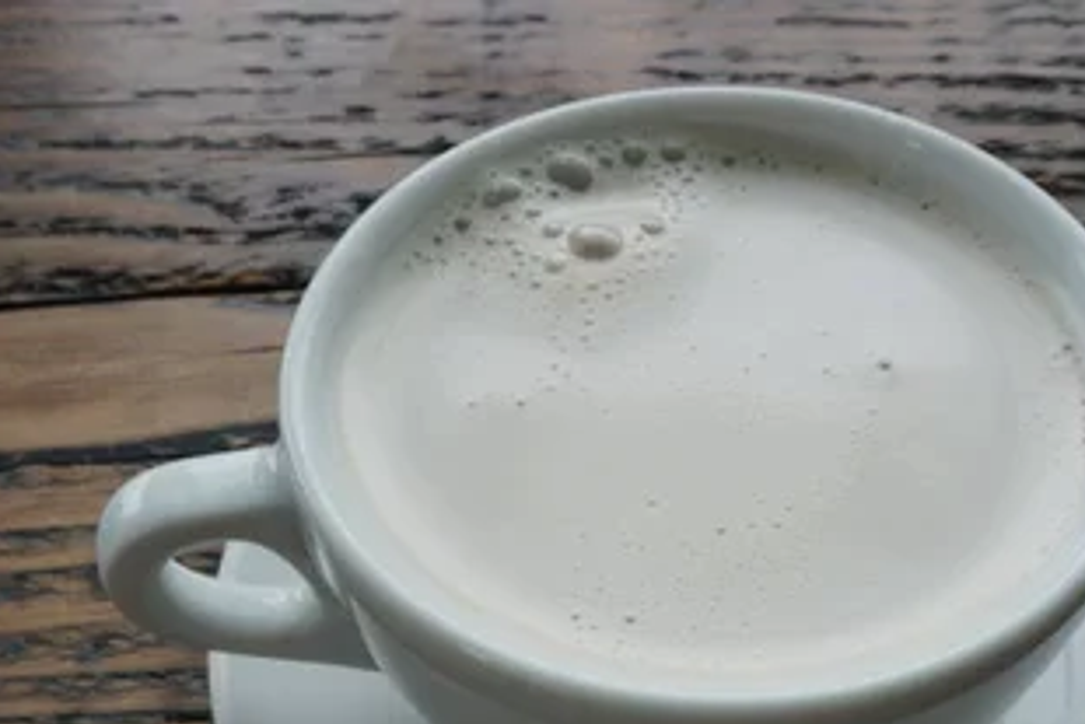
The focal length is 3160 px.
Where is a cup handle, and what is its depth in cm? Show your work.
Position in the image: (215, 522)
Endpoints: (117, 494), (372, 662)
Size in pixels = sqrt((372 - 117)^2 + (662 - 494)^2) = 305 px
Physical size: about 3.9 cm
Distance = focal length * physical size / size in pixels = 3160 * 3.9 / 305 = 40.4 cm
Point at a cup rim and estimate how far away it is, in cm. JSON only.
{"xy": [715, 704], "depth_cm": 36.6}
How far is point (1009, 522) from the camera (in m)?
0.397
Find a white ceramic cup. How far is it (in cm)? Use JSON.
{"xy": [540, 697], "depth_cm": 37.2}
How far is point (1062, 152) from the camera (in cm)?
51.6
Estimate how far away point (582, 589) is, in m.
0.389
